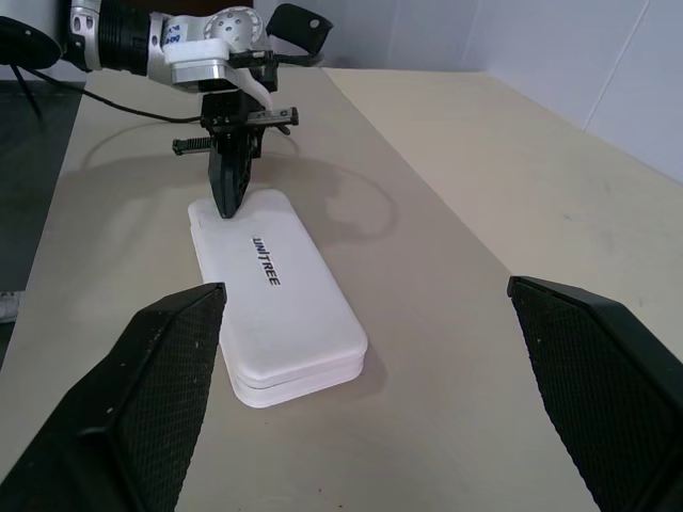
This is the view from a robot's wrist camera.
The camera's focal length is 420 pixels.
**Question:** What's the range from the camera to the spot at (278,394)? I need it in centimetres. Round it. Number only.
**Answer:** 24

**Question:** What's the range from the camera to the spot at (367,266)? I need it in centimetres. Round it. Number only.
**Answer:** 35

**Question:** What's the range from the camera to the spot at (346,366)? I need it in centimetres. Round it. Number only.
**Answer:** 25

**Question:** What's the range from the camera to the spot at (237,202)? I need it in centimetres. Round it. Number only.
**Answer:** 34

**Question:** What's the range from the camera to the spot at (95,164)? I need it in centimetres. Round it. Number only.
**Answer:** 41

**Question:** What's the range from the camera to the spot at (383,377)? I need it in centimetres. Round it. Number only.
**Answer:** 27

